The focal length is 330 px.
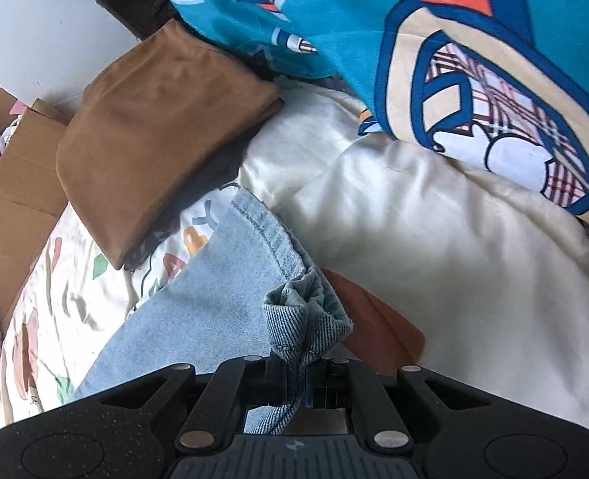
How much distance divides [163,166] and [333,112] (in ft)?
0.595

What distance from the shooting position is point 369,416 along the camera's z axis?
62 mm

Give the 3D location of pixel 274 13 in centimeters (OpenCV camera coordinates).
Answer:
(-1.9, -21.0, 25.3)

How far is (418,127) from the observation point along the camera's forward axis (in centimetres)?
21.0

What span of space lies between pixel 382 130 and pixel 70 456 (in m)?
0.275

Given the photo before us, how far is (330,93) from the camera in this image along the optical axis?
0.337m

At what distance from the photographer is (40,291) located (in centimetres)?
53.6

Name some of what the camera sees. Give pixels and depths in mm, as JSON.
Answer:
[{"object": "brown folded cloth", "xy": [158, 141], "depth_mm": 326}]

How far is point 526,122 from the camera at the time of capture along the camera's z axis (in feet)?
0.435

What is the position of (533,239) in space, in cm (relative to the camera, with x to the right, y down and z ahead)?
(14.6, -0.3, 16.3)

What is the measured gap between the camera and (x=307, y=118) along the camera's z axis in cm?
31.9

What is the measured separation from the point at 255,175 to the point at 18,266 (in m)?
0.815

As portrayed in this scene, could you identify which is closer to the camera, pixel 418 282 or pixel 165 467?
pixel 165 467

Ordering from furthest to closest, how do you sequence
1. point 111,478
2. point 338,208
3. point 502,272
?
point 338,208 → point 502,272 → point 111,478

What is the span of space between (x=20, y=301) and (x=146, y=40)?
25.84 inches

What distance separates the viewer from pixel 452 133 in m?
0.195

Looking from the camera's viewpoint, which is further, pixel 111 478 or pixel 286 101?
pixel 286 101

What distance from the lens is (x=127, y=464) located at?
43 mm
